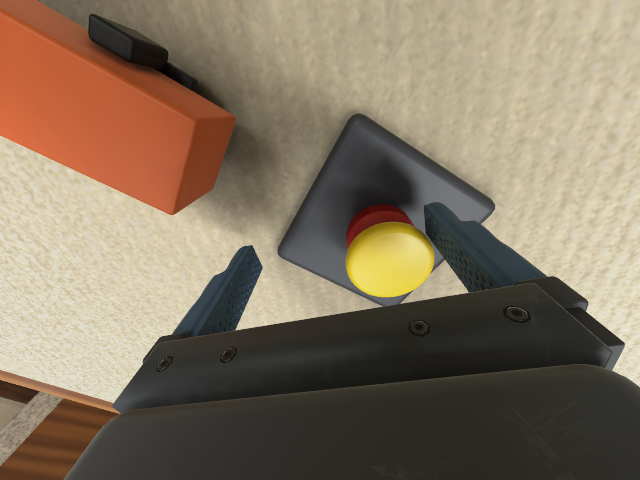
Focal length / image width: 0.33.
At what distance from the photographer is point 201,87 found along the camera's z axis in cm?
14.1

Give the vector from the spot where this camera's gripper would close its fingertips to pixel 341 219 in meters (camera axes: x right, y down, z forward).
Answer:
(0.005, -0.014, 0.015)

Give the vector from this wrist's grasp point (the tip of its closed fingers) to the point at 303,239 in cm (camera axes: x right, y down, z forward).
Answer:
(-2.3, 0.0, 2.5)

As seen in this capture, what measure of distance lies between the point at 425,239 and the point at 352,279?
0.05 m

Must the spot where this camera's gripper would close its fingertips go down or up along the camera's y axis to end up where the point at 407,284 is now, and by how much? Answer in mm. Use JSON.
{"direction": "down", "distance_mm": 28}

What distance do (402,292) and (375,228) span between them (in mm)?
48

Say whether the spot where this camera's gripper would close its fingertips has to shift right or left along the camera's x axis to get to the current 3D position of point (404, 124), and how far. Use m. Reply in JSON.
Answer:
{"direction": "right", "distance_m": 0.042}

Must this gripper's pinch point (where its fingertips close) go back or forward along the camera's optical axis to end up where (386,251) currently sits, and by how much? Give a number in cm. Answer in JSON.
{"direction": "back", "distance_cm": 2.0}

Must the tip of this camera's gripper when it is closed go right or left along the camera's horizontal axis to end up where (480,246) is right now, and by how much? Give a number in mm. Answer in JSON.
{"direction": "right", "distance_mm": 53}

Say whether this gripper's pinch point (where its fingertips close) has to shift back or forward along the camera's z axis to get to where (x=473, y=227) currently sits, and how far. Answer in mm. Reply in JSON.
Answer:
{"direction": "back", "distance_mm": 49}

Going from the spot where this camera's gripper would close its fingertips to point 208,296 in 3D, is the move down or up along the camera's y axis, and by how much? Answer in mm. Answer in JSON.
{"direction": "down", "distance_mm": 29}

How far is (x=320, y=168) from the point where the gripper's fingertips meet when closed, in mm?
51

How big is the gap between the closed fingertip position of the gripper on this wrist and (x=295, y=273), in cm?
7.0

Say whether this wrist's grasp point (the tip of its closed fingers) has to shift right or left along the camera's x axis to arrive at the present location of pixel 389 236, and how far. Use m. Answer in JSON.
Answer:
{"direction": "right", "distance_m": 0.028}

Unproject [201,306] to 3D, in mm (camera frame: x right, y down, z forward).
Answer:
(-56, 31, 109)

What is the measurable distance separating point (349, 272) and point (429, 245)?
48 mm

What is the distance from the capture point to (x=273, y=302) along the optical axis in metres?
0.23

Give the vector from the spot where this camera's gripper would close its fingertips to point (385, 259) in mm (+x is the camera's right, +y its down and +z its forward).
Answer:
(28, 12, -18)

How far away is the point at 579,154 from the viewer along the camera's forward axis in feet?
0.49

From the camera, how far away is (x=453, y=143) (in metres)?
0.15
